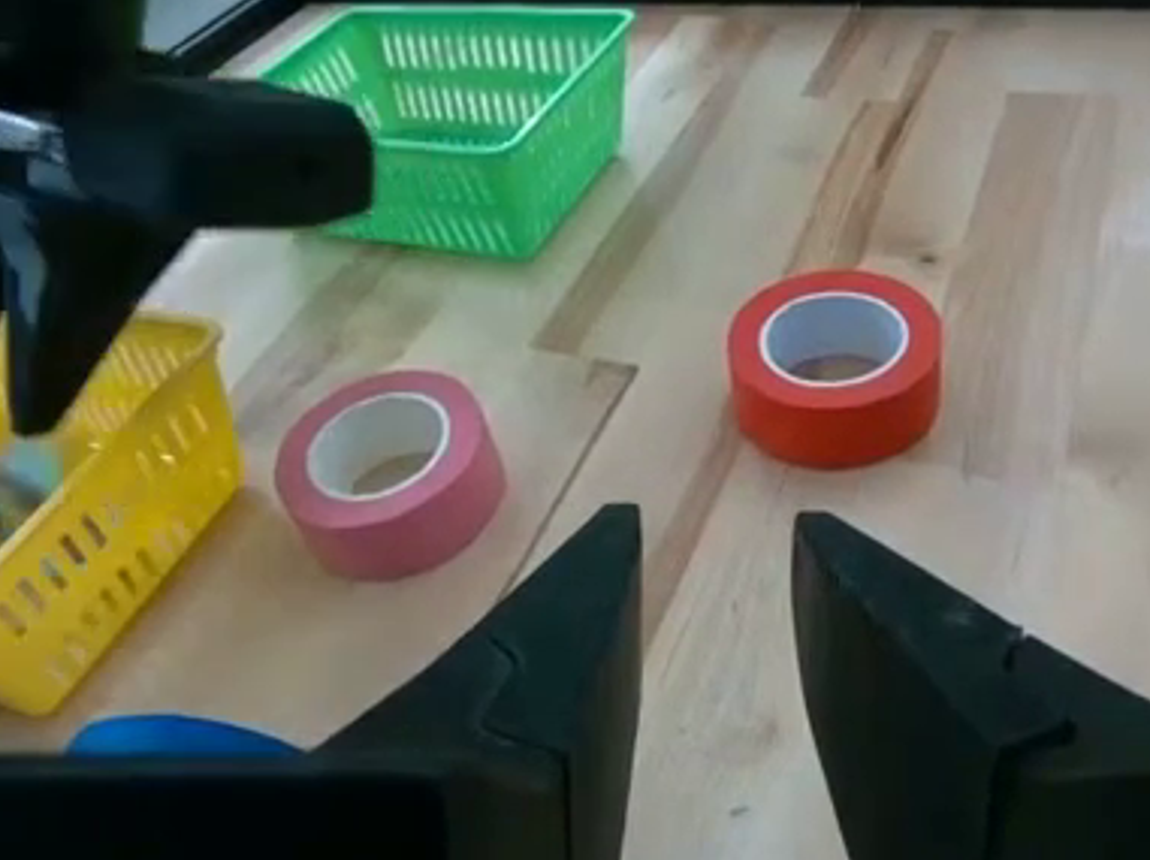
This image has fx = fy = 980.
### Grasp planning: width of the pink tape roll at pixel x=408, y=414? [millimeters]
~56 millimeters

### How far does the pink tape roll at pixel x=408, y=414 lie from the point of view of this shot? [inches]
~11.7 inches

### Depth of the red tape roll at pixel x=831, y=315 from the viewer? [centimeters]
~29.6 centimeters

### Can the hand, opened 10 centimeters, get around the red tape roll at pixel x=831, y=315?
yes

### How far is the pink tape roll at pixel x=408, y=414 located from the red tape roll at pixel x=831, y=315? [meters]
~0.132 meters

